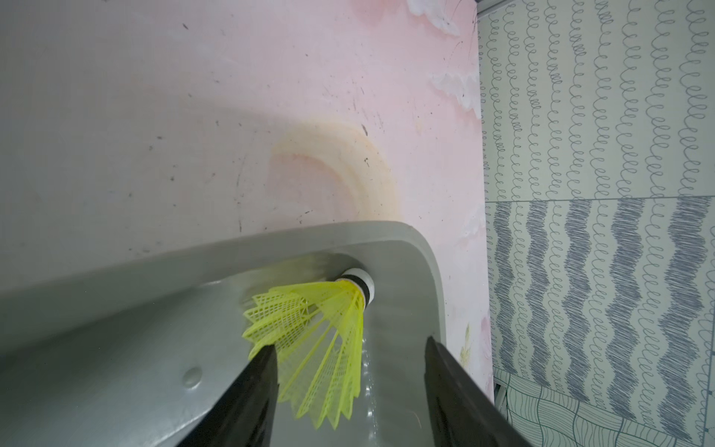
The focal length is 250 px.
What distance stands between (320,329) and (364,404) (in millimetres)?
84

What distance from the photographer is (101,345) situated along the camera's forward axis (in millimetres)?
89

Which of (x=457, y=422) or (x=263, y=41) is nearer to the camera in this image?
(x=457, y=422)

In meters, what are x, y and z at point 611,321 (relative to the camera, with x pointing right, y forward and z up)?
(0.429, 0.413, -0.161)

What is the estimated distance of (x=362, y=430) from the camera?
194 millimetres

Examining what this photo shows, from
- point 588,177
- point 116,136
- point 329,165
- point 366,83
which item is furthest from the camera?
point 588,177

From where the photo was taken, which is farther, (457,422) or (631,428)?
(631,428)

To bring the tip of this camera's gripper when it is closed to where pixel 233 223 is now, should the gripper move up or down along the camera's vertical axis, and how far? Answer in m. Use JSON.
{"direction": "up", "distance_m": 0.048}

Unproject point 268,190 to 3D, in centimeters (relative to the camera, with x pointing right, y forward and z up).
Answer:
(-4.6, 13.8, 1.4)

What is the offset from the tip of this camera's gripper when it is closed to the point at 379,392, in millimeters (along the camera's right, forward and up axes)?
(22, 101, -78)

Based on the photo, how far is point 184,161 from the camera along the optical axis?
10.9cm

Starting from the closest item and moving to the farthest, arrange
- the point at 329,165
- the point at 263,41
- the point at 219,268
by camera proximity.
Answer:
1. the point at 219,268
2. the point at 263,41
3. the point at 329,165

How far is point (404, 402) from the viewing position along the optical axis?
184 mm

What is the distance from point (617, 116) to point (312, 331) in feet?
1.664

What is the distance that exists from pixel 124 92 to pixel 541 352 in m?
0.673

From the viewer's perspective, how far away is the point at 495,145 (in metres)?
0.479

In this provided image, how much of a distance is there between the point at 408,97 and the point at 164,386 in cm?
26.3

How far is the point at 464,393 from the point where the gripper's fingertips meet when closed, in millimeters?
41

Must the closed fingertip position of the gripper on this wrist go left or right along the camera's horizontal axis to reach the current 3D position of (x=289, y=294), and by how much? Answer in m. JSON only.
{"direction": "left", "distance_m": 0.034}

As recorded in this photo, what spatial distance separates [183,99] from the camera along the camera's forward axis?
0.109 m

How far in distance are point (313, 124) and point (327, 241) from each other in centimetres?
9.8

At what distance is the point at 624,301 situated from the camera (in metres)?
0.397

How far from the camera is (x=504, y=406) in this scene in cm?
55.1

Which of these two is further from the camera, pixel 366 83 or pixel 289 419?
pixel 366 83

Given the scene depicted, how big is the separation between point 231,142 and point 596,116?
514mm

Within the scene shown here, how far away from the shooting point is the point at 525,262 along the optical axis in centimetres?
48.2

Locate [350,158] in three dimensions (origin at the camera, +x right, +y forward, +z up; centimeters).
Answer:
(-0.1, 18.6, 4.1)
